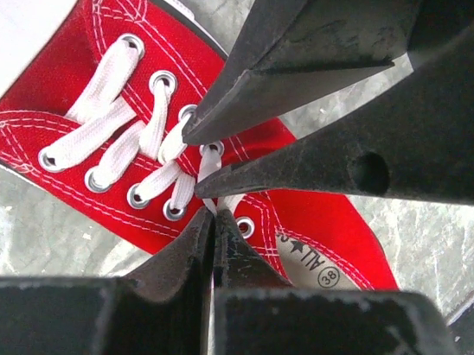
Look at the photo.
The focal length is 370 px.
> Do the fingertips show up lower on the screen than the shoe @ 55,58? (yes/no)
yes
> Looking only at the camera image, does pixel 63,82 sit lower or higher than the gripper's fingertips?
higher
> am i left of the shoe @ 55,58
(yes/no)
no
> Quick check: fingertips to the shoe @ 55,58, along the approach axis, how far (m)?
around 0.023m
